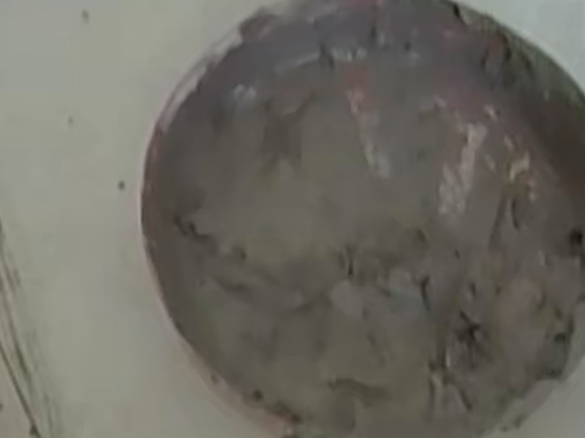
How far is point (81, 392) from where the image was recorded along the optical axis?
402mm

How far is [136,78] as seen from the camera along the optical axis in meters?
0.432

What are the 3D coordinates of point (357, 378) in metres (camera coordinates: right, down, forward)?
(0.024, 0.060, 0.395)

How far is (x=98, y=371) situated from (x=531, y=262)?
0.170m

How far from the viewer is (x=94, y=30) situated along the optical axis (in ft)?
1.447

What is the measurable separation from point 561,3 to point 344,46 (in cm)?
9.9

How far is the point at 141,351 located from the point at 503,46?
7.20 inches

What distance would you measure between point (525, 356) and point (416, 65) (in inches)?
4.99

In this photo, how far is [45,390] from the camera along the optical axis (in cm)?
40.2

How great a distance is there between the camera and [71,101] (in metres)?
0.428

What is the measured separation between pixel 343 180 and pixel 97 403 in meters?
0.129

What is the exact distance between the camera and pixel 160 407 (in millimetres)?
402

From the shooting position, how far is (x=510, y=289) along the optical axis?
0.397 meters

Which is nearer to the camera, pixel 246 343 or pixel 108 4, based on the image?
pixel 246 343

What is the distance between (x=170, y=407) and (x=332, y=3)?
167 millimetres

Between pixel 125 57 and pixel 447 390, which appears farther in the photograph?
pixel 125 57

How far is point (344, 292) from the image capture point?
1.319 feet

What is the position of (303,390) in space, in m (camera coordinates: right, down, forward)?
(0.004, 0.064, 0.395)

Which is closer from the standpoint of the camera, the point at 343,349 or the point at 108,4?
the point at 343,349

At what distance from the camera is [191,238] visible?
41.1 cm

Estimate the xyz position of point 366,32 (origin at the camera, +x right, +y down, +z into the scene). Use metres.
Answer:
(0.030, -0.075, 0.425)
